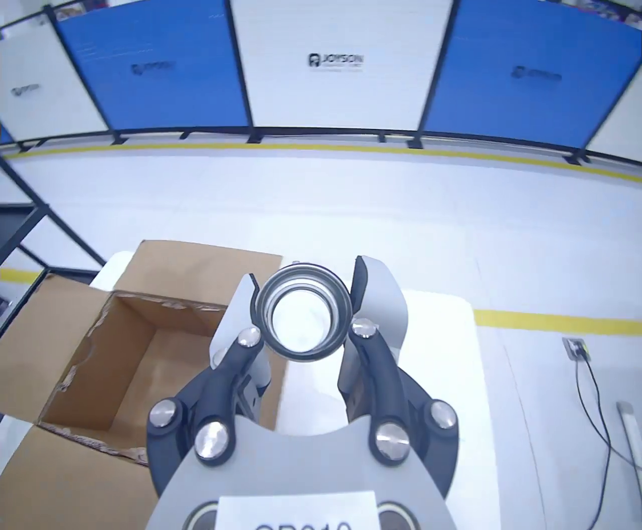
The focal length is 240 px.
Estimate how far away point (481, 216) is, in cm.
164.2
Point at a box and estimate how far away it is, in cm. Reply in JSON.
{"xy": [126, 347], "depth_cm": 47.0}
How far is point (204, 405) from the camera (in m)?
0.064
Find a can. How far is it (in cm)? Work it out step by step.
Position in the image: (303, 321)
Endpoints: (270, 278), (339, 347)
Apparent span = sqrt((339 - 270)^2 + (347 - 278)^2) = 98 px
Actual span: about 4.2 cm
Depth = focal length * actual span / apparent span = 240 * 4.2 / 98 = 10.3 cm
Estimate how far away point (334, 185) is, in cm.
185.2
